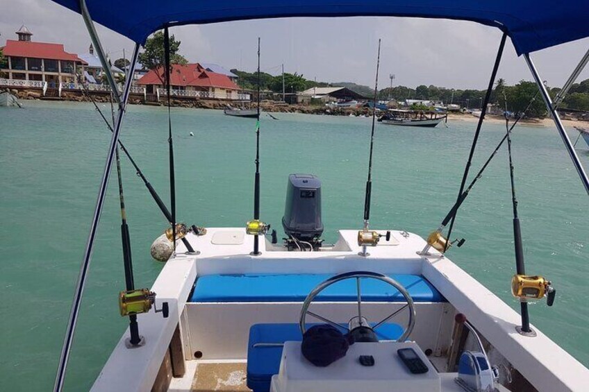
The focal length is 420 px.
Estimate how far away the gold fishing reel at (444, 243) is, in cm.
302.0
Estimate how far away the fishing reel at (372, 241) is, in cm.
294.3
